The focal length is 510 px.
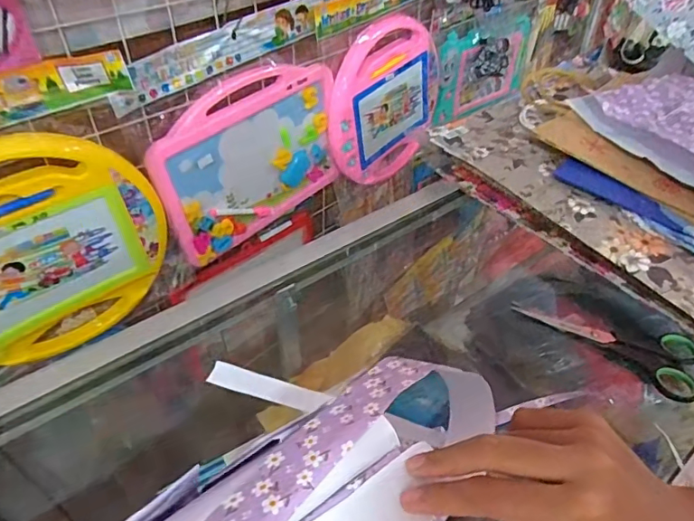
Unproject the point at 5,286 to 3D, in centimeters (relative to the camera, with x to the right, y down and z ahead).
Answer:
(-36.8, 2.8, 57.9)

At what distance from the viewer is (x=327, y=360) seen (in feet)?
1.970

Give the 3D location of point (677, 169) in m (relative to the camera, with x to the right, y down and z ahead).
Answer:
(0.349, -0.096, 0.508)

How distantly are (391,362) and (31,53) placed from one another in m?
0.450

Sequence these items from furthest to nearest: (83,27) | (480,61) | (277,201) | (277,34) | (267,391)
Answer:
1. (480,61)
2. (277,201)
3. (277,34)
4. (83,27)
5. (267,391)

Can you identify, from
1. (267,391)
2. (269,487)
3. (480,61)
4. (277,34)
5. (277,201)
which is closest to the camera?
(269,487)

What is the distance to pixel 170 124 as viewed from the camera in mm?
628

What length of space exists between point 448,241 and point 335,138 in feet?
2.072

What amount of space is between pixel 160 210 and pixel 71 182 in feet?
0.357

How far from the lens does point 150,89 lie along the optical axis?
1.932 feet

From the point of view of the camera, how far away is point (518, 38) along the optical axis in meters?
1.029

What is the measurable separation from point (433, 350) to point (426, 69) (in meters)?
0.521

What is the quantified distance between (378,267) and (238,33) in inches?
24.09

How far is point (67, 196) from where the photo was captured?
57.5 cm

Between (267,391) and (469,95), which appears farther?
(469,95)

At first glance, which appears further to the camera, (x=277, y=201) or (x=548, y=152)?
(x=277, y=201)

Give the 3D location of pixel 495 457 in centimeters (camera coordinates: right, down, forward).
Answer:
(6.6, 8.7, 21.7)

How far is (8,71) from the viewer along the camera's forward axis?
1.629 feet

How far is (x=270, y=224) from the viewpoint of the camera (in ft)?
2.759

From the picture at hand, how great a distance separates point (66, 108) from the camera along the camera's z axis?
541mm

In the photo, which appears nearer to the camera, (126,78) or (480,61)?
(126,78)

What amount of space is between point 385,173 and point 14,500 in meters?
0.776

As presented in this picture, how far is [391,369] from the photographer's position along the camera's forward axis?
304 millimetres
